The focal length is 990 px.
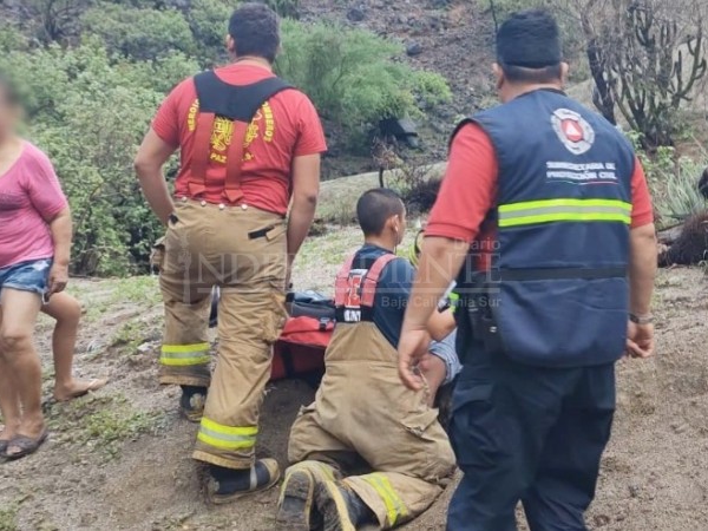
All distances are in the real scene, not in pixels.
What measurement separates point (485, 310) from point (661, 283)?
3314 millimetres

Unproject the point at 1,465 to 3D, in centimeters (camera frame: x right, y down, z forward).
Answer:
(-175, 99, 489)

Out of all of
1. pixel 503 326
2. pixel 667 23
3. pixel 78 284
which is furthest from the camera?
pixel 667 23

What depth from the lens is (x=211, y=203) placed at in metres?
4.26

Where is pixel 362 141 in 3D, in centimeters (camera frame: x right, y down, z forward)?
(23, -327, 2613)

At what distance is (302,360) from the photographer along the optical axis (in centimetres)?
484

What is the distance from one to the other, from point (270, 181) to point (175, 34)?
24752mm

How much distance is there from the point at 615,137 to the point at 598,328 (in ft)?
2.00

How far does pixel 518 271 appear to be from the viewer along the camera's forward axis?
9.72ft

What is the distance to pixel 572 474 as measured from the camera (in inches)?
124

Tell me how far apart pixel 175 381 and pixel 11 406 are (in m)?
0.94

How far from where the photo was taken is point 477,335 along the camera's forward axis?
3.07 meters

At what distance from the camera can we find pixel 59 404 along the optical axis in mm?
5477

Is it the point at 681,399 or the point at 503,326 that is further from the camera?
the point at 681,399

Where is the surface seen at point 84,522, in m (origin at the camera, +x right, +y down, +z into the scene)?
(-1.18, 1.12, 4.30)

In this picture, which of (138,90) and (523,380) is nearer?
(523,380)

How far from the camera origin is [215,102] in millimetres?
4230

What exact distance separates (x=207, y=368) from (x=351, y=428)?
97cm

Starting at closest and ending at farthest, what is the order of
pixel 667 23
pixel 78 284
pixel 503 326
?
pixel 503 326
pixel 78 284
pixel 667 23

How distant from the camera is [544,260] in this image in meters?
2.96

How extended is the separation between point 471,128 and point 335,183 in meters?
12.4

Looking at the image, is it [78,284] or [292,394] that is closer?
[292,394]

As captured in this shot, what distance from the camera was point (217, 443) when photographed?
4141 mm
